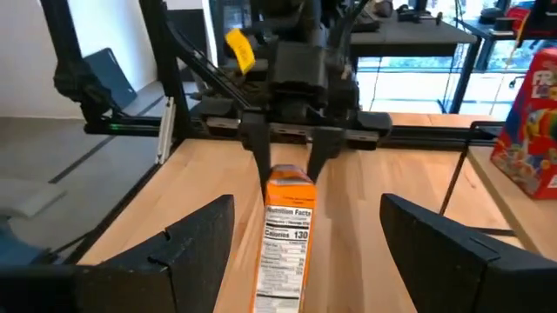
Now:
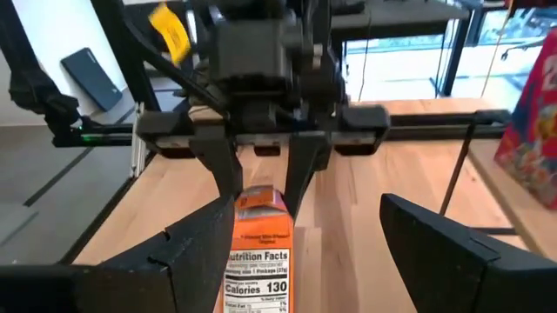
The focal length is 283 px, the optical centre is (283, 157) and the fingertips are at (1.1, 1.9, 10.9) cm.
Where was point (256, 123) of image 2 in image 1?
[290, 115]
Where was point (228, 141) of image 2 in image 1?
[266, 126]
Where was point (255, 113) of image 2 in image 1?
[292, 107]
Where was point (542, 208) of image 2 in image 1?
[528, 198]
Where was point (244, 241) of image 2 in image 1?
[282, 200]
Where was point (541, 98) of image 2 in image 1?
[530, 105]
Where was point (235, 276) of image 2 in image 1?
[273, 224]
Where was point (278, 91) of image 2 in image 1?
[312, 94]
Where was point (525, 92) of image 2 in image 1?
[517, 100]
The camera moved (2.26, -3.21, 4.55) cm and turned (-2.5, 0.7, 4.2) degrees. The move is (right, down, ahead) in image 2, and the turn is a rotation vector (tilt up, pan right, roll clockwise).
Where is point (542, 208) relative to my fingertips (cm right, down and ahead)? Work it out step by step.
In image 1: (528, 198)
Lens distortion: small
Without the rotation = (528, 198) rotated by (2.5, -0.7, -4.2) degrees = (523, 167)
Shift in y = 167 - 208 = -41 px
Pixels from centre = 167 - 157 = 10 px
Depth = (focal length · move down - pixels from centre · move ahead) / shift = (283 · (-3.21) - 10 · 4.55) / (-41) = (-908.43 - 45.5) / (-41) = -953.93 / (-41) = 23.3 cm
Right of the camera ≈ 21.6 cm
Down from the camera ≈ 4.3 cm
Offset = (right, down, depth) - fingertips = (21.6, 4.3, 23.3) - (1.1, 1.9, 10.9) = (20.5, 2.4, 12.4) cm
Between the fingers? no
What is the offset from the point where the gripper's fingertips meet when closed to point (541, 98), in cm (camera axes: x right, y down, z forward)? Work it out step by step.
In image 1: (530, 105)
Lens distortion: small
Without the rotation = (530, 105) rotated by (2.5, -0.7, -4.2) degrees = (522, 75)
Shift in y = 75 - 98 = -23 px
Pixels from centre = 75 - 157 = -82 px
Depth = (focal length · move down - pixels from centre · move ahead) / shift = (283 · (-3.21) - (-82) · 4.55) / (-23) = (-908.43 - (-373.1)) / (-23) = -535.33 / (-23) = 23.3 cm
Right of the camera ≈ 21.6 cm
Down from the camera ≈ -4.9 cm
Offset = (right, down, depth) - fingertips = (21.6, -4.9, 23.3) - (1.1, 1.9, 10.9) = (20.5, -6.8, 12.4) cm
Between the fingers? no
